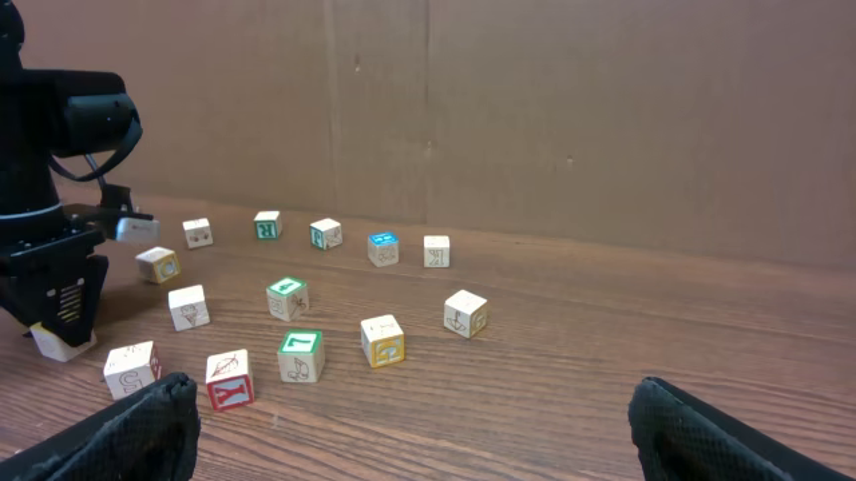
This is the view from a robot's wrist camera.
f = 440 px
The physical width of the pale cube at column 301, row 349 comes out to 1.4 in.
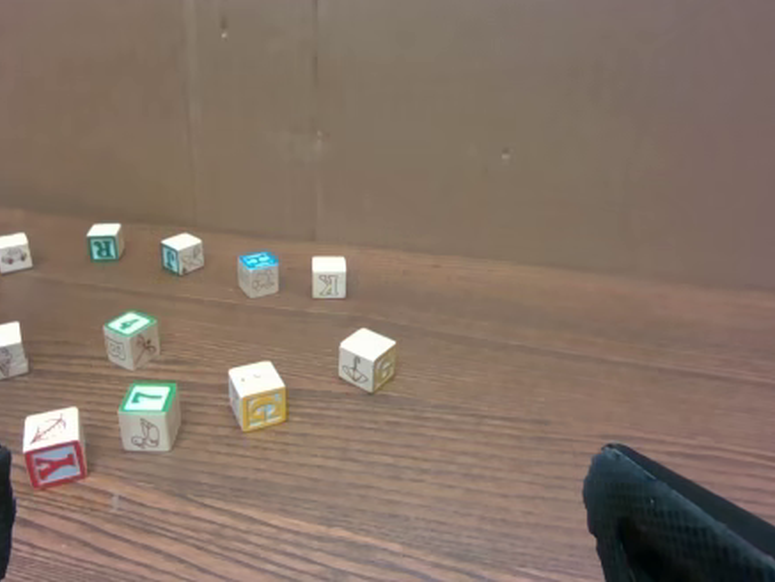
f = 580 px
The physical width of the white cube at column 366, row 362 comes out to 1.7 in.
